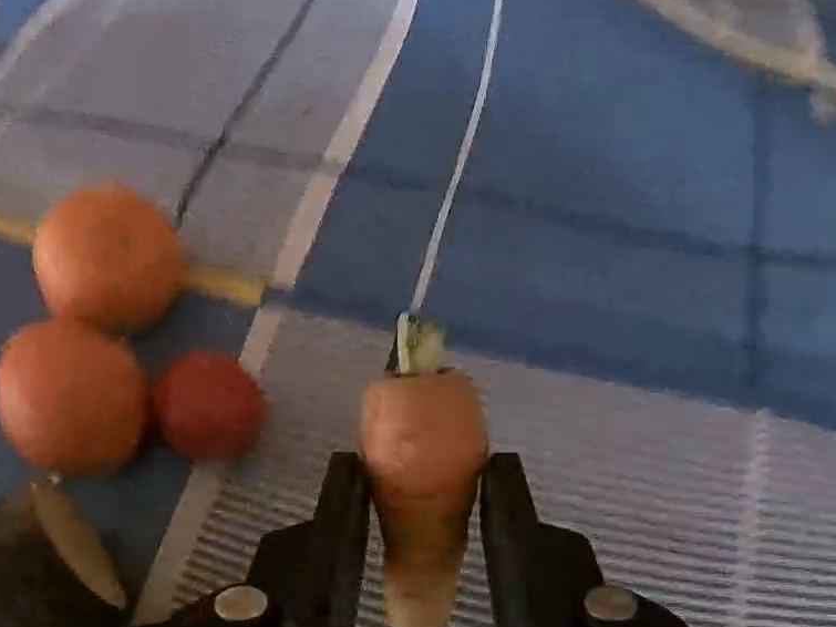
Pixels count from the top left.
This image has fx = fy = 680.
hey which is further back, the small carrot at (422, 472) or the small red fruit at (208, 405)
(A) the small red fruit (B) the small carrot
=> A
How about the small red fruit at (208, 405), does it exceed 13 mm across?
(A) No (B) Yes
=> B
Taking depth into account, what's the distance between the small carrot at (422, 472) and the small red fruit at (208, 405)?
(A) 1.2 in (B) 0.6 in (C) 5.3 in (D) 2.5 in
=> D
